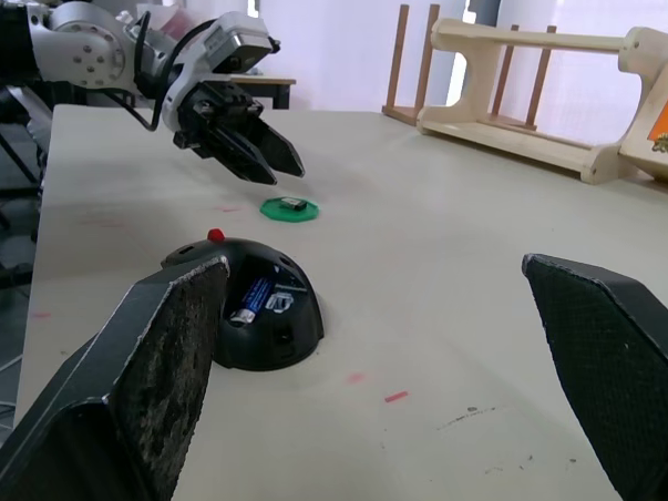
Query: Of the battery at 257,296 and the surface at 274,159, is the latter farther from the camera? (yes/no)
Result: yes
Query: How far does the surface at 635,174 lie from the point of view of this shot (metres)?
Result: 0.608 metres
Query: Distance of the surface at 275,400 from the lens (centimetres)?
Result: 17.6 centimetres
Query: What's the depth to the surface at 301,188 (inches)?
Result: 16.6 inches
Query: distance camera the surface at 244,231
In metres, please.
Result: 0.321 metres
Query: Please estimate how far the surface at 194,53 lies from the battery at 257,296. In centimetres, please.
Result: 22.9 centimetres
